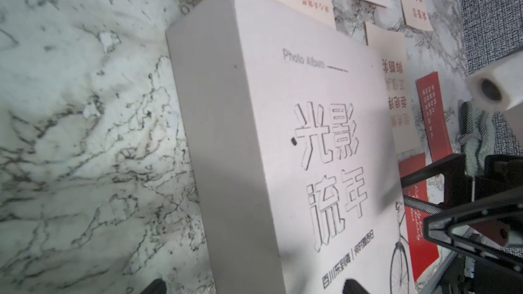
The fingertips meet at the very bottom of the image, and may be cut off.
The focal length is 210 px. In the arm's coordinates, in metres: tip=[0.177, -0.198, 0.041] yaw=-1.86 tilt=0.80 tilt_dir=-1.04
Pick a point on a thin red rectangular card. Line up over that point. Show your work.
Thin red rectangular card: at (427, 84)
Where the gripper would land: (245, 285)
Offset right in the picture ≈ 0.345 m
Offset up in the picture ≈ 0.189 m
Picture right, in the arm's axes = (cos(yaw), sin(yaw)) = (cos(-1.86), sin(-1.86)) = (-0.285, -0.958)
Picture up, in the arm's axes = (-sin(yaw), cos(yaw)) = (0.958, -0.285)
Move = offset right * picture right + offset up * picture up = 0.345 * (-0.285, -0.958) + 0.189 * (0.958, -0.285) = (0.083, -0.384) m
New position = tip + move = (0.177, -0.198) + (0.083, -0.384) = (0.260, -0.582) m
Distance to move = sqrt(0.083^2 + (-0.384)^2) = 0.393 m
Lined up already (within 0.02 m)? 0.393 >= 0.02, so no
